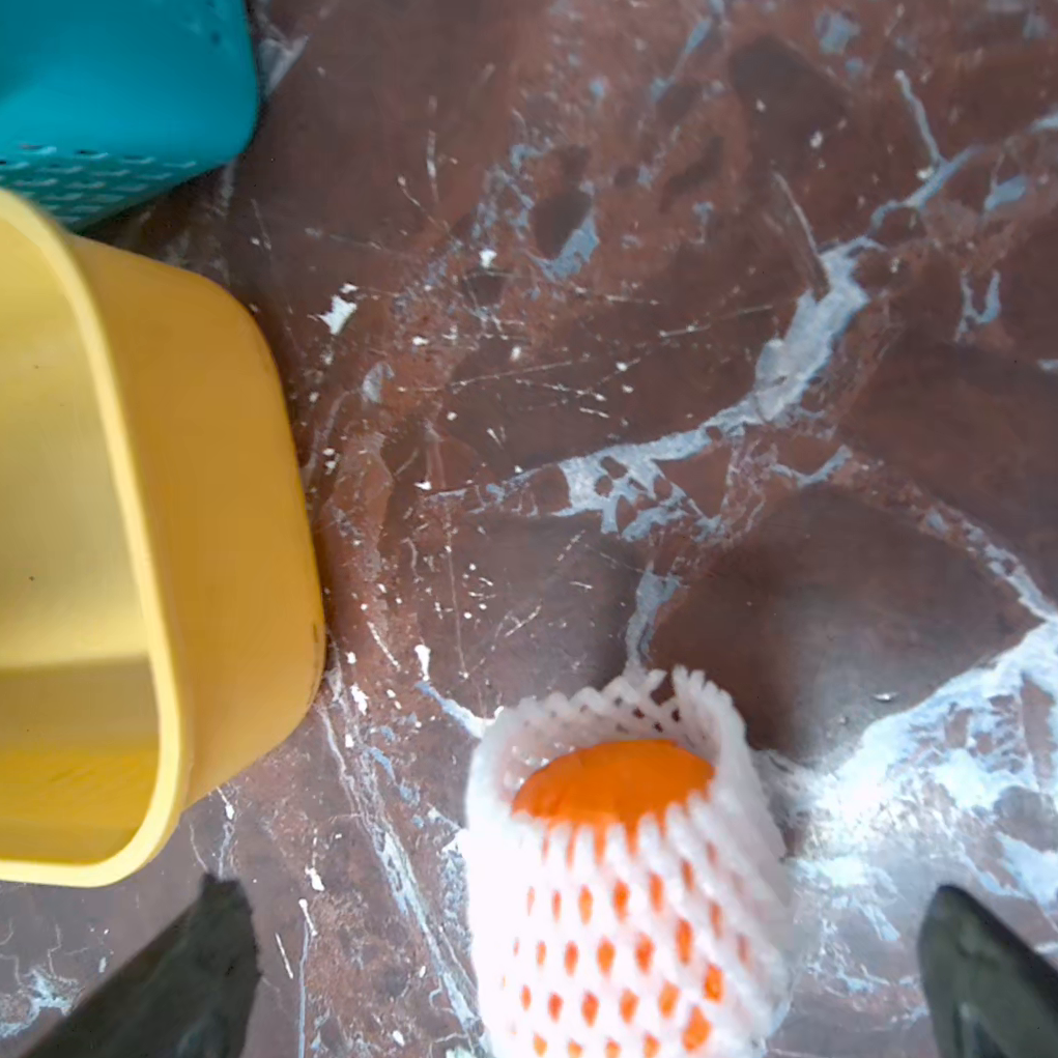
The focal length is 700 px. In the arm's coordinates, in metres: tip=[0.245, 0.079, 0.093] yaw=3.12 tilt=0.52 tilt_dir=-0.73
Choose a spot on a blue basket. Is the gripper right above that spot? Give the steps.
Blue basket: pixel (39, 62)
Where the gripper would land: (689, 744)
Error right in the image ≈ -0.128 m
Error up in the image ≈ 0.127 m
Image right, in the arm's axes = (cos(yaw), sin(yaw)) = (cos(3.12), sin(3.12)) = (-1.000, 0.022)
Image up, in the arm's axes = (-sin(yaw), cos(yaw)) = (-0.022, -1.000)
Move = error right × image right + error up × image up = -0.128 × (-1.000, 0.022) + 0.127 × (-0.022, -1.000) = (0.125, -0.130) m
Goal = tip + move = (0.245, 0.079) + (0.125, -0.130) = (0.370, -0.051) m
Distance to move = √(0.125² + (-0.130)²) = 0.180 m
Lined up (within 0.02 m)? 0.180 ≥ 0.02, so no
